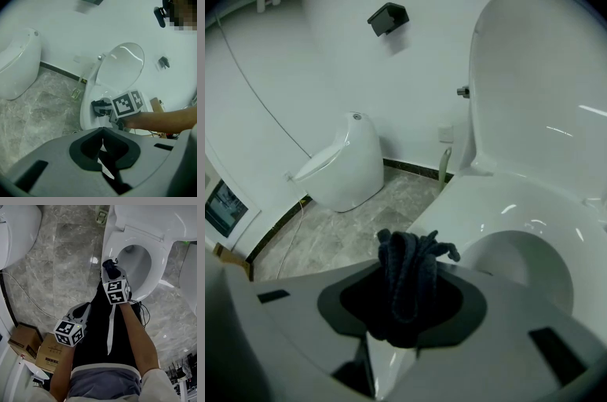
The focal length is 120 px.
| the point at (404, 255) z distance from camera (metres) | 0.089 |
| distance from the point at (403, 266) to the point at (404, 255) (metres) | 0.009 |
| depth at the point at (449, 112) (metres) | 0.499 |
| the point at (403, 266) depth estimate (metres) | 0.082 |
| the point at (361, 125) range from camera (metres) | 0.633 |
